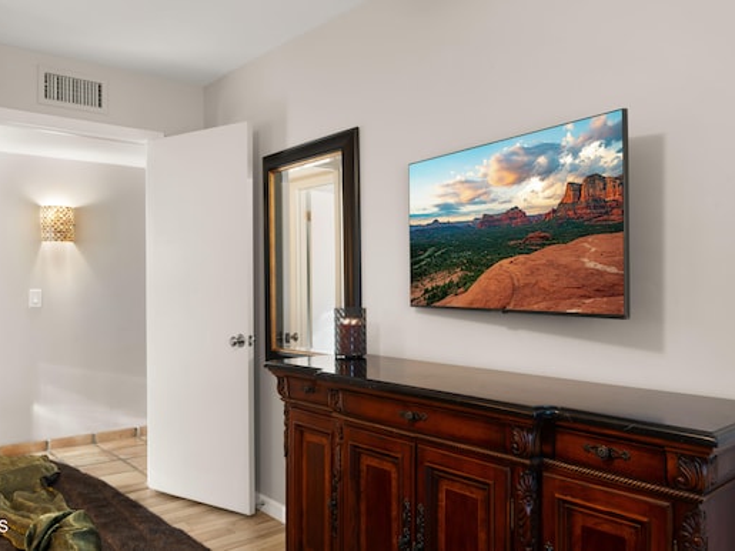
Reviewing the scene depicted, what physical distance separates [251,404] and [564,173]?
7.26 feet

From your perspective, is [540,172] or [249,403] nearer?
[540,172]

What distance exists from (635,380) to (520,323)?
1.48 feet

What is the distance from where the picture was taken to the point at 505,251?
7.13 ft

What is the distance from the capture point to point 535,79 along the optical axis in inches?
85.5

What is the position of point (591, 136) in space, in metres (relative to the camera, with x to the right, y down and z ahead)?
(0.67, -0.42, 1.88)

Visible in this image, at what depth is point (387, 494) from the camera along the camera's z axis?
2.06 meters

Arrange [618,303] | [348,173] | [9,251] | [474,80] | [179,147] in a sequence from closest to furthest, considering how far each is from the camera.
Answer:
[618,303], [474,80], [348,173], [179,147], [9,251]

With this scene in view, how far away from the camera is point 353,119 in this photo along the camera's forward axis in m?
2.97

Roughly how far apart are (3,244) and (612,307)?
457 cm

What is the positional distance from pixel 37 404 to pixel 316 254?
3.04 metres

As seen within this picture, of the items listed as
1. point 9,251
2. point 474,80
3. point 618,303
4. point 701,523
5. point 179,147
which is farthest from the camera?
point 9,251

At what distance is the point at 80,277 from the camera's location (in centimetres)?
508

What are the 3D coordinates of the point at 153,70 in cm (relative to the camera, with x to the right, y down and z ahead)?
(-130, -124, 383)

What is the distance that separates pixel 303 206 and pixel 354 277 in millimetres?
620

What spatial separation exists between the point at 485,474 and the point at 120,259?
14.2 ft

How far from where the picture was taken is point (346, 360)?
2.62 meters

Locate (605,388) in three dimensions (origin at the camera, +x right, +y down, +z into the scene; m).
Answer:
(0.70, 0.34, 1.85)

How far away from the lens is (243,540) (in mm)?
3144

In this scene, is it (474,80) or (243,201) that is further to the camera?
(243,201)

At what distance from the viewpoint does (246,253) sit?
11.4 ft

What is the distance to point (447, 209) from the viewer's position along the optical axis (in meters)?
2.41

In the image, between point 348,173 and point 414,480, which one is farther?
point 348,173
